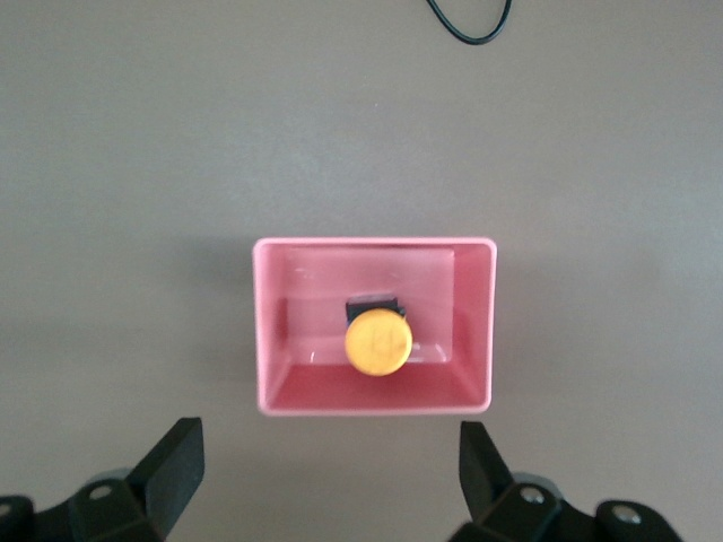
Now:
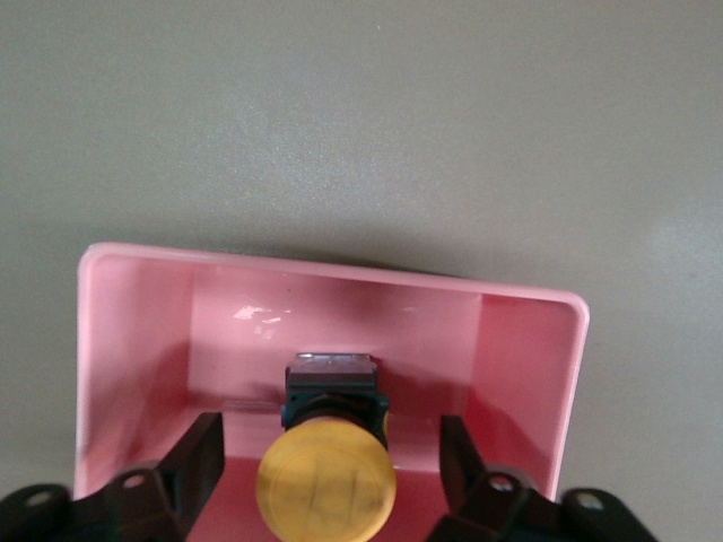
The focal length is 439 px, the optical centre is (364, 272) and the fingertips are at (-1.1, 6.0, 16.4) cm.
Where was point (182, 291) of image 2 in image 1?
[281, 269]
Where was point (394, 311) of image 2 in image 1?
[403, 266]
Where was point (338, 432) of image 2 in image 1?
[381, 315]
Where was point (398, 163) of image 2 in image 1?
[396, 180]
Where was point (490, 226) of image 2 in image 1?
[454, 210]
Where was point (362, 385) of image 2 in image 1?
[389, 303]
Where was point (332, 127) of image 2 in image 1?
[356, 164]
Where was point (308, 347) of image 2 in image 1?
[355, 293]
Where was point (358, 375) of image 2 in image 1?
[386, 301]
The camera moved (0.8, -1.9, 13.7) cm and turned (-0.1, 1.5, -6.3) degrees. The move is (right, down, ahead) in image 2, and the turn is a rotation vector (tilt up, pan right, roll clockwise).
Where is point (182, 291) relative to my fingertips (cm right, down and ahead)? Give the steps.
In image 1: (281, 269)
Lens distortion: small
Corrected for the turn = (281, 269) rotated by (0.1, -1.5, 6.3) degrees = (270, 258)
Parallax in x = 270 - 182 = 88 px
Pixels from centre = 270 - 364 = -94 px
Depth = (focal length * move right - pixels from centre * move ahead) / parallax = (439 * 0.8 - (-94) * 13.7) / 88 = (351.2 - (-1287.8)) / 88 = 1639 / 88 = 18.6 cm
Right of the camera = (x - centre x) * depth / focal length = (182 - 364) * 18.6 / 439 = -7.7 cm
Down from the camera = (y - centre y) * depth / focal length = (291 - 272) * 18.6 / 439 = 0.8 cm
From the fingertips = (right, down, depth) - fingertips = (-7.7, 0.8, 18.6) - (-1.1, 6.0, 16.4) = (-6.6, -5.2, 2.2) cm
Would the fingertips close on that exact spot? no
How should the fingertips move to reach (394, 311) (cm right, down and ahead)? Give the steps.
In image 1: (403, 266)
Lens distortion: small
Corrected for the turn = (403, 266) rotated by (0.1, -1.5, 6.3) degrees = (392, 269)
Parallax in y = 269 - 311 = -42 px
Pixels from centre = 269 - 272 = -3 px
Depth = (focal length * move down - pixels from centre * move ahead) / parallax = (439 * (-1.9) - (-3) * 13.7) / (-42) = (-834.1 - (-41.1)) / (-42) = -793 / (-42) = 18.9 cm
Right of the camera = (x - centre x) * depth / focal length = (394 - 364) * 18.9 / 439 = 1.3 cm
Down from the camera = (y - centre y) * depth / focal length = (311 - 272) * 18.9 / 439 = 1.7 cm
From the fingertips = (right, down, depth) - fingertips = (1.3, 1.7, 18.9) - (-1.1, 6.0, 16.4) = (2.4, -4.3, 2.5) cm
Would the fingertips close on that exact spot? no
